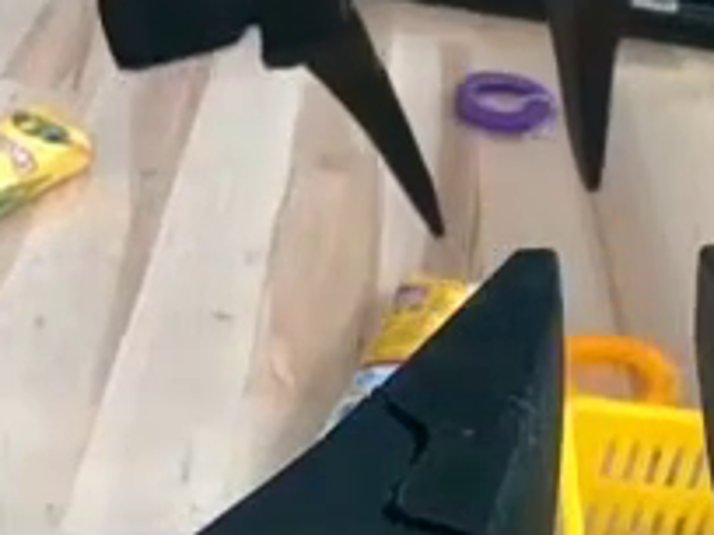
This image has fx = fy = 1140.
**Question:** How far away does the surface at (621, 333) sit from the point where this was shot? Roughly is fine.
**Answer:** About 18 inches

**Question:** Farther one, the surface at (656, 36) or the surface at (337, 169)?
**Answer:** The surface at (656, 36)

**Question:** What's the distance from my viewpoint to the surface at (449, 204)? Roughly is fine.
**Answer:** About 20 inches

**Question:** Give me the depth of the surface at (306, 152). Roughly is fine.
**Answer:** About 21 inches

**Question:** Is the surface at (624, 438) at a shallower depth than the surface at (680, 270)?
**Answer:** Yep

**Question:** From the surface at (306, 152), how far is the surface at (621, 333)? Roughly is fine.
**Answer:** About 7 inches

